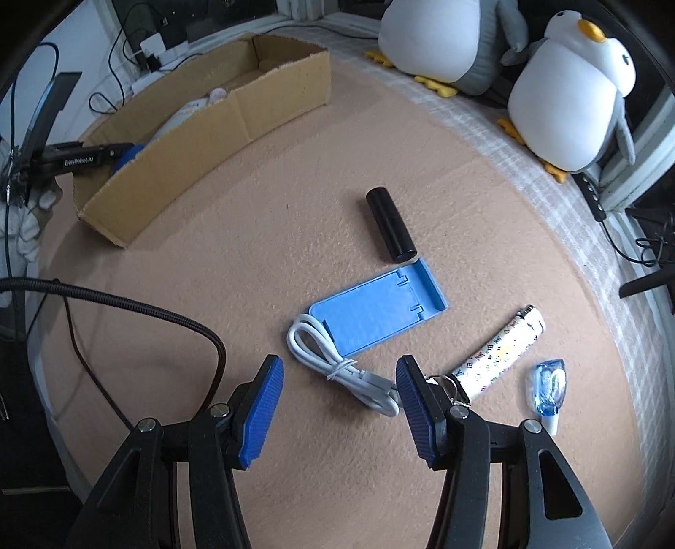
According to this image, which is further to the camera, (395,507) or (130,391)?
(130,391)

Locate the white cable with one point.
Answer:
(338, 365)

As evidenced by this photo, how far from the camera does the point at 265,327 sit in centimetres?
15.3

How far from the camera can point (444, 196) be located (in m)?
0.180

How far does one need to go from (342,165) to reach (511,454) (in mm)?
207

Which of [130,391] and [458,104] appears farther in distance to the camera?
[458,104]

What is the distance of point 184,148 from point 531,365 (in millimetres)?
300

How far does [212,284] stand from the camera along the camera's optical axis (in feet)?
0.530

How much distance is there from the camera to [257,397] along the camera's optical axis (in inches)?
3.19

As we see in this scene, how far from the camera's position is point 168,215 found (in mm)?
180

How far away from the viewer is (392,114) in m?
0.212

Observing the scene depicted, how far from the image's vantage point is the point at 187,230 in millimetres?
175

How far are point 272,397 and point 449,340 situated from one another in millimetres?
109

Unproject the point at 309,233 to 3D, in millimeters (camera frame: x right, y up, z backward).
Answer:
(-20, 40, -171)

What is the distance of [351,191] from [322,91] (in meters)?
0.126

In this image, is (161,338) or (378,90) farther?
(378,90)

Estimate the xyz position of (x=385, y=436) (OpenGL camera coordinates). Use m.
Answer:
(0.027, -0.083, -0.133)

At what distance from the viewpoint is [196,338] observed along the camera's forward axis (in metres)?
0.151
